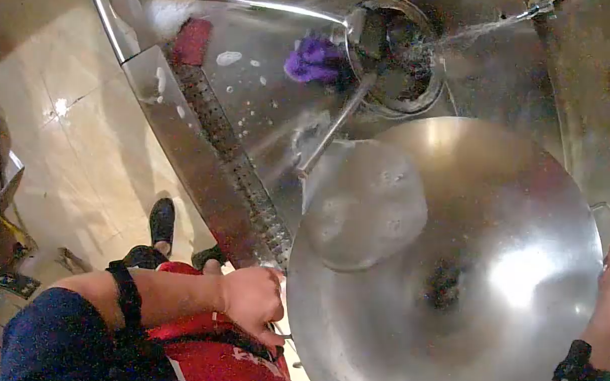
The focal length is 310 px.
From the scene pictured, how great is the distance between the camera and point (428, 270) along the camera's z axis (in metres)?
0.58

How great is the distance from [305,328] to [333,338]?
56 millimetres

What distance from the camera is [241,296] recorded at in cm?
39.6

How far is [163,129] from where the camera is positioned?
492 mm

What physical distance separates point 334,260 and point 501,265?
0.34m

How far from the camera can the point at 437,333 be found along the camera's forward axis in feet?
1.68

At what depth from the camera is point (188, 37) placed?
514mm

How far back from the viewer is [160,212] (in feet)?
3.87

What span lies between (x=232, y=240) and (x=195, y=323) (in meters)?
0.25

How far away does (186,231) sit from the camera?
1231 mm

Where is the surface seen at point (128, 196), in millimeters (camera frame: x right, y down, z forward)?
(-733, 19, 1125)

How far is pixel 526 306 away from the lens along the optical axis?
0.44m

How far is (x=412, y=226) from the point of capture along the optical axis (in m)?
0.60

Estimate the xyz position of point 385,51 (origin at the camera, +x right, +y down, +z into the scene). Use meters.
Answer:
(0.181, -0.311, 0.623)

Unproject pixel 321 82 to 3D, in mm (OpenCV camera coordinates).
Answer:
(35, -223, 609)
